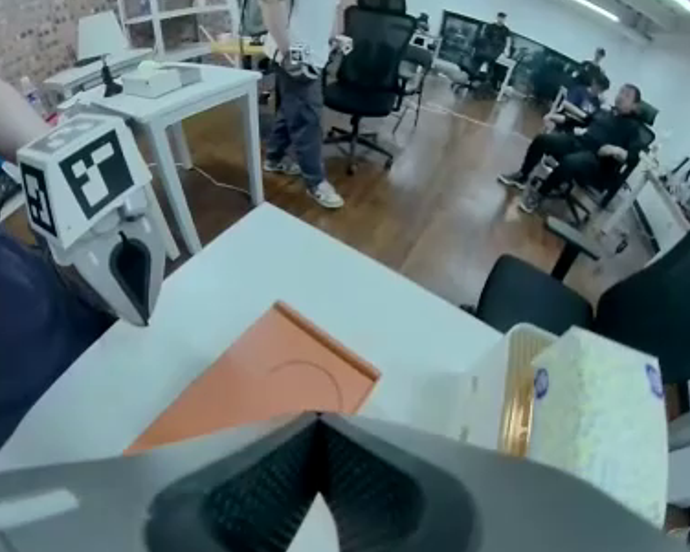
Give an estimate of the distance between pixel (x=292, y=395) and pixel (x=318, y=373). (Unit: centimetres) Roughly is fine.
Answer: ~3 cm
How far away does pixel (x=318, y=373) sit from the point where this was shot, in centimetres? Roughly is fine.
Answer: ~26 cm
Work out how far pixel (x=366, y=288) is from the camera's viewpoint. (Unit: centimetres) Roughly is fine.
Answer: ~42 cm
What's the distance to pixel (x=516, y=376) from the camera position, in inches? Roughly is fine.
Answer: ~9 in
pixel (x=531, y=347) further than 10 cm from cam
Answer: Yep
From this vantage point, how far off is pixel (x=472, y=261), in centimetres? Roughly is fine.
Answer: ~162 cm
